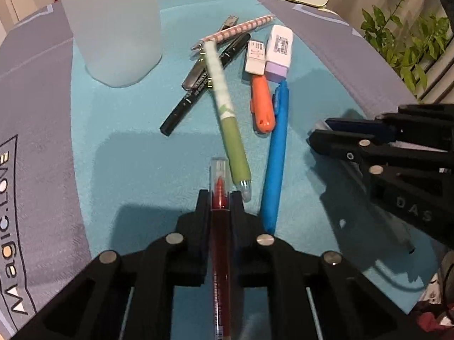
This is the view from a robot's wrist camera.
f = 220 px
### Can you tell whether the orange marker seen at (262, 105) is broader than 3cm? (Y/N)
N

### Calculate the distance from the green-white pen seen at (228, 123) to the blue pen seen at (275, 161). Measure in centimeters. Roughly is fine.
4cm

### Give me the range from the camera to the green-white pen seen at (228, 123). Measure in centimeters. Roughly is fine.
14cm

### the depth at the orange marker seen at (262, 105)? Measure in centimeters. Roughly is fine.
15cm

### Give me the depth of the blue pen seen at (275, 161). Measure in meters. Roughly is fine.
0.14m

